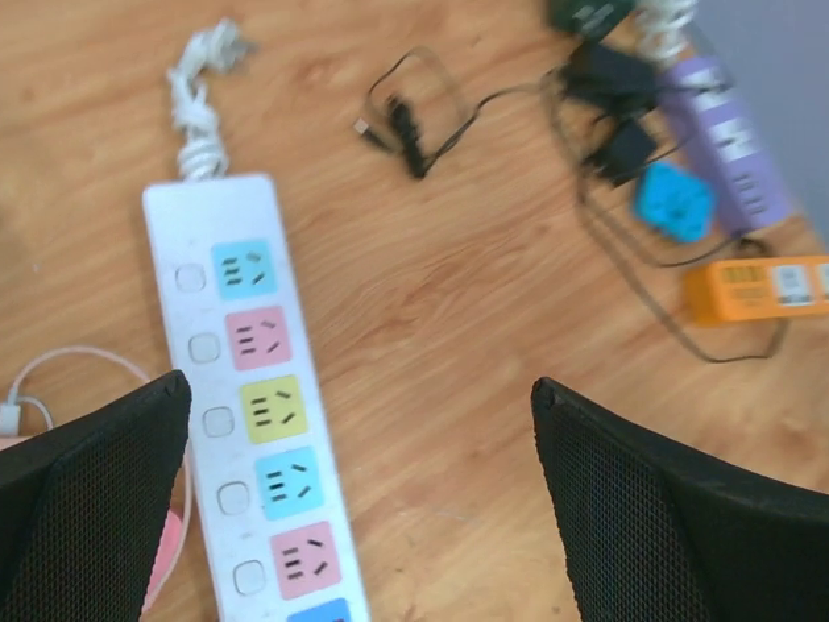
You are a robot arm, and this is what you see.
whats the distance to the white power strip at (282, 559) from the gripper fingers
Something like 20.0cm.
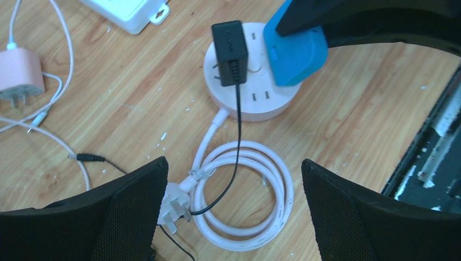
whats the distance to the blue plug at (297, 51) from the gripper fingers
Something like 10.9cm.
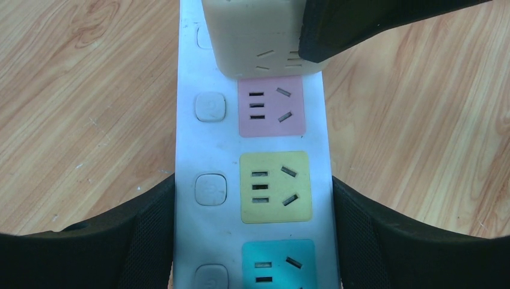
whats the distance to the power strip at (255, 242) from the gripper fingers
Something like 3.9cm.
